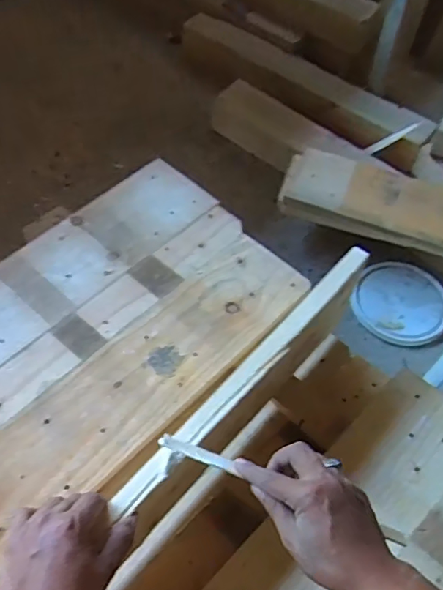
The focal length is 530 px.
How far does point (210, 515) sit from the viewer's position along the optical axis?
601 millimetres

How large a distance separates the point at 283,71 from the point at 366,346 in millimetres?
742

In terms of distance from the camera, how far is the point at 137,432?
0.615 meters

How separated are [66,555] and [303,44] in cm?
138.5

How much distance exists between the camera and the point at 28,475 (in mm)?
572

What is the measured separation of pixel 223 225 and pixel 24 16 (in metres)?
1.032

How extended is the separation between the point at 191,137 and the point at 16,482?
902 millimetres

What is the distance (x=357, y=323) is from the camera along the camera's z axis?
3.196 ft

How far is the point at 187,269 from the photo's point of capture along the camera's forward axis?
800 millimetres

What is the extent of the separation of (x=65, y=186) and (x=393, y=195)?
64.8cm

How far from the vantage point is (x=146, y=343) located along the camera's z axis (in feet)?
2.277

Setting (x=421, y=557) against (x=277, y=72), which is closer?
(x=421, y=557)

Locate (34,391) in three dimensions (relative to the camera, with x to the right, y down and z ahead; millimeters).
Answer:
(-230, 124, 641)

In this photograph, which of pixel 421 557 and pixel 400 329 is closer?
pixel 421 557

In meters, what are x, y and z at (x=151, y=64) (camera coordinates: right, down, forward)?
(-0.170, -0.533, 1.428)

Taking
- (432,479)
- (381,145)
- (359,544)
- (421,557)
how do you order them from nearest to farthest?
(359,544), (421,557), (432,479), (381,145)

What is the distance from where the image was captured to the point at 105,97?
1.347m

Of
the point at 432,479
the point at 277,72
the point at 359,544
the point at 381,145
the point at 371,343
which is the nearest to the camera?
the point at 359,544

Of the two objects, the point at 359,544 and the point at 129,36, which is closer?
the point at 359,544

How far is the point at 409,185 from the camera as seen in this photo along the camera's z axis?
1.030 meters

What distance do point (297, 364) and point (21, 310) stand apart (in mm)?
377

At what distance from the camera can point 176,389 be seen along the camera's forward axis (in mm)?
659

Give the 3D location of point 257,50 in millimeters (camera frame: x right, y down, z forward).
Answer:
(83, -552, 1401)
